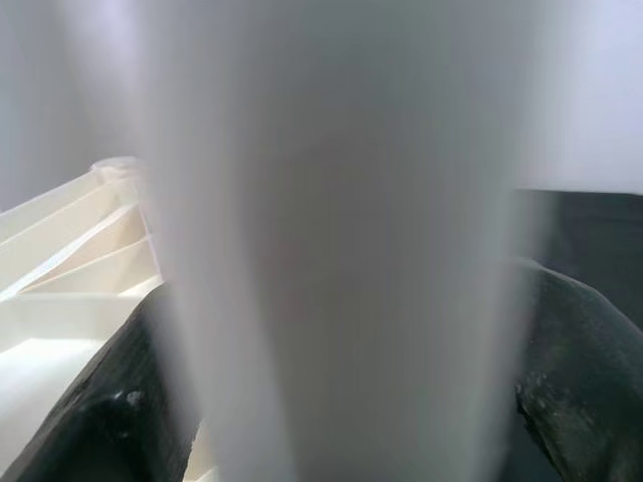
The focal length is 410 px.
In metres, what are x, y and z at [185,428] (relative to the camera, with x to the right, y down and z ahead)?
(-0.025, 0.037, 0.076)

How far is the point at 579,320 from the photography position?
64 mm

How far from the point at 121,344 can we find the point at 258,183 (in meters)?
0.04

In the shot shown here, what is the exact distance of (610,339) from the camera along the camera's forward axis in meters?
0.06

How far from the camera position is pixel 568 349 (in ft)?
0.21

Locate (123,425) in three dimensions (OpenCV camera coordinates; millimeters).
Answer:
(-30, 29, 61)

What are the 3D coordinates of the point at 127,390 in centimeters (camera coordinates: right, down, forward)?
(-3.0, 2.4, 6.2)

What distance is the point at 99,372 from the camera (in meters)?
0.06

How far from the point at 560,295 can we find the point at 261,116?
0.283 feet

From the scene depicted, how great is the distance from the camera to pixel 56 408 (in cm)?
7.5

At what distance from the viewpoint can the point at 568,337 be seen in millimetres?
64

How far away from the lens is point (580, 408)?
0.203ft

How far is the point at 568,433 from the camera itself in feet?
0.21

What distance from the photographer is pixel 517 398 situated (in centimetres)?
7.0

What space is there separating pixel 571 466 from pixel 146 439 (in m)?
0.07
